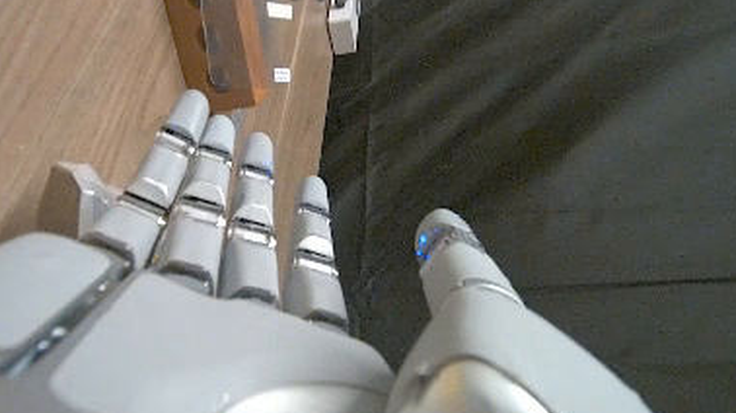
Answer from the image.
Question: What distance is the spot at pixel (296, 139) from the camera at, in centimeters? Number only.
Answer: 60.6

Question: Please compute the straight-line distance between the spot at pixel (131, 112) and the block located at (213, 26). (in centimeters) Number only.
Answer: 8.5

